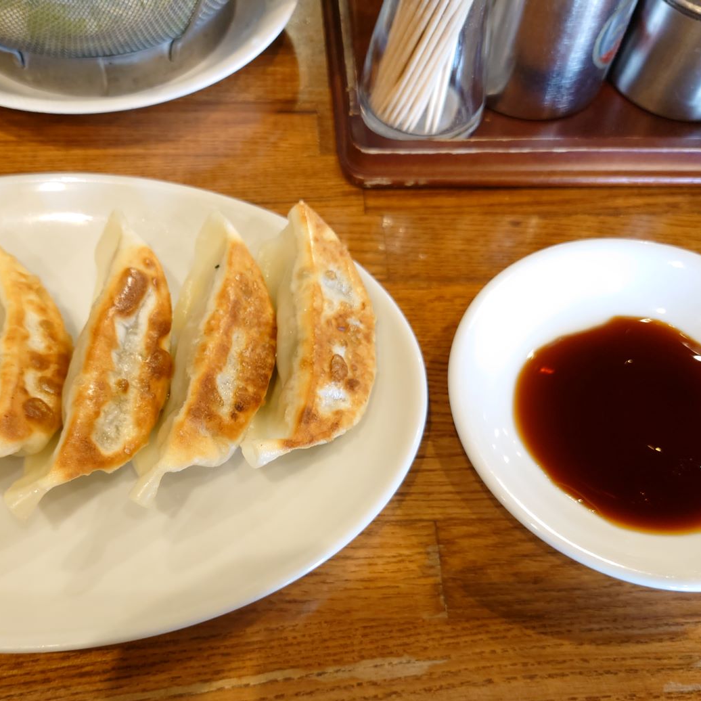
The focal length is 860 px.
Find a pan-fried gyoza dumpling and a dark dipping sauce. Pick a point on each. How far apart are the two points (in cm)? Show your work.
Pan-fried gyoza dumpling: pixel (109, 371), depth ≈ 22.1 cm
Dark dipping sauce: pixel (642, 427), depth ≈ 23.9 cm
Gap in the image plane ≈ 14.5 cm
Depth gap = 23.9 − 22.1 = 1.8 cm
Distance = √(gap in the image plane² + depth gap²) = √(14.5² + 1.8²) = 14.6 cm
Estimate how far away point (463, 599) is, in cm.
22.0
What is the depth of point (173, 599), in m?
0.205
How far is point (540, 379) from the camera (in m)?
0.246
